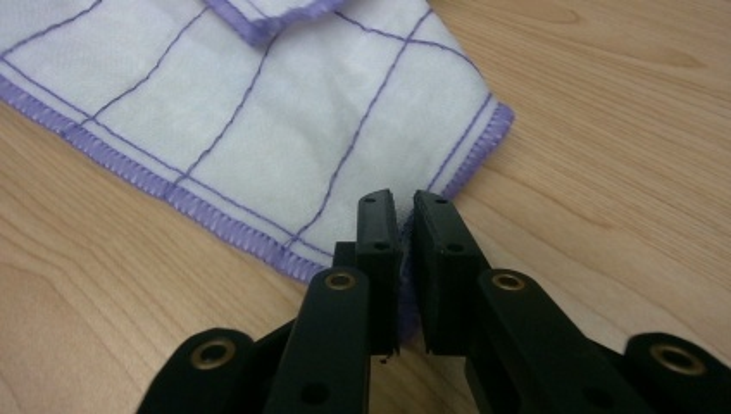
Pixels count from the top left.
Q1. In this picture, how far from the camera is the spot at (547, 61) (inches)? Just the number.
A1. 6.1

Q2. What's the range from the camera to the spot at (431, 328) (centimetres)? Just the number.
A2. 7.5

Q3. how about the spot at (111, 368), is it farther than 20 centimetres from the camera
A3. no

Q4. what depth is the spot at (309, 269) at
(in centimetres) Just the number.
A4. 10.5

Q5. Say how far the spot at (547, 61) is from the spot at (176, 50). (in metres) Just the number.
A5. 0.152

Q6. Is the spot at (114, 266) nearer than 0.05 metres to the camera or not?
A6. no

